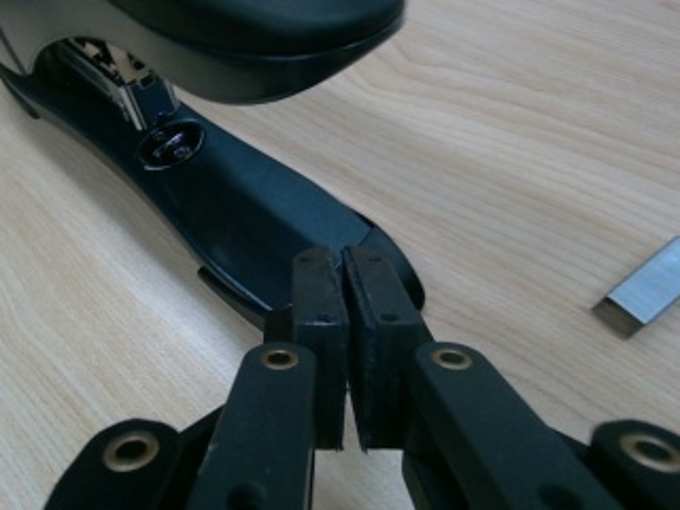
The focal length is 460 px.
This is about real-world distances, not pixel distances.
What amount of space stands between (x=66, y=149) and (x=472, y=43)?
19.4 cm

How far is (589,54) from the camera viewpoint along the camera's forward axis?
0.218m

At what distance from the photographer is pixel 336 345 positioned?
7.4 centimetres

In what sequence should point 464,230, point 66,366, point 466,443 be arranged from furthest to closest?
point 464,230, point 66,366, point 466,443

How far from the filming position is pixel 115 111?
0.580 feet

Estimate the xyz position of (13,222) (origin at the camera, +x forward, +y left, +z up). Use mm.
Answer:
(171, 130, 13)

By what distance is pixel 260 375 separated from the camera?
64 mm

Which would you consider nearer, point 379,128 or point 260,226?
point 260,226

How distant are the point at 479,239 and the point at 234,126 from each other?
0.368ft

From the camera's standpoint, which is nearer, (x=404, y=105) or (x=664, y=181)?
(x=664, y=181)

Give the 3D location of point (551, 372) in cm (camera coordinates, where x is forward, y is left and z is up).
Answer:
(13.8, -6.0, -3.4)

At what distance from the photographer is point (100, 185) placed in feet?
0.592

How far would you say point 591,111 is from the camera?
19.7cm

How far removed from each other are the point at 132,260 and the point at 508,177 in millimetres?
142

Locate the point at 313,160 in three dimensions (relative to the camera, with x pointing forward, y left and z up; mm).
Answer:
(186, 11, 38)

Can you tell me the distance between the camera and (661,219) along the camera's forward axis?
0.167 meters

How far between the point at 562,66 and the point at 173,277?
7.46 inches

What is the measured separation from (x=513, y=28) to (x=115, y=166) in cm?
19.5

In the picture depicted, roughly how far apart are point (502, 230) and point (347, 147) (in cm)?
6.8

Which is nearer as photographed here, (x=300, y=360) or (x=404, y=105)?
(x=300, y=360)

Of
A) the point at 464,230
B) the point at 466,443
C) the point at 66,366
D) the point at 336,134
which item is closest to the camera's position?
the point at 466,443

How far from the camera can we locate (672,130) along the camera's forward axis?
19.0cm

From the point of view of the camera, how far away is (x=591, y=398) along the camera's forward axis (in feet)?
0.439
